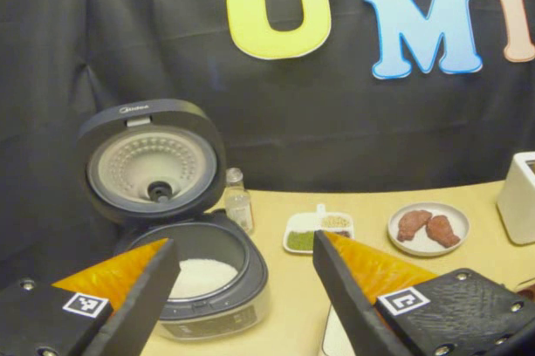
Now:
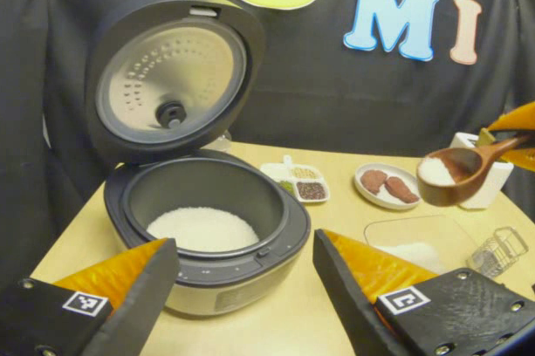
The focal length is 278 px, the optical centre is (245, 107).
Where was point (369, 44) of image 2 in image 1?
[403, 69]
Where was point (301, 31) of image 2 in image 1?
[324, 74]
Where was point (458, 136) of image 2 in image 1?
[516, 158]
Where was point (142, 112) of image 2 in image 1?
[137, 192]
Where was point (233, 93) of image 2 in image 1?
[215, 169]
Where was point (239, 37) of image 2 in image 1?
[187, 129]
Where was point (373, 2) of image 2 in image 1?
[395, 20]
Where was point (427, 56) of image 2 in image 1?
[475, 65]
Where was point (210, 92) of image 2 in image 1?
[192, 171]
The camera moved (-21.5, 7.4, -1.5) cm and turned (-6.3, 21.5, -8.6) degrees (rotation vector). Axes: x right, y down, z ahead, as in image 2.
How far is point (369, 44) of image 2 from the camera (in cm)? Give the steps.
Same point in image 1: (403, 69)
Lens distortion: too large to triangulate
Estimated depth ~ 80.6 cm
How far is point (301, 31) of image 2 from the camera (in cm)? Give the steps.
Same point in image 1: (324, 74)
Lens distortion: too large to triangulate
Estimated depth ~ 77.1 cm
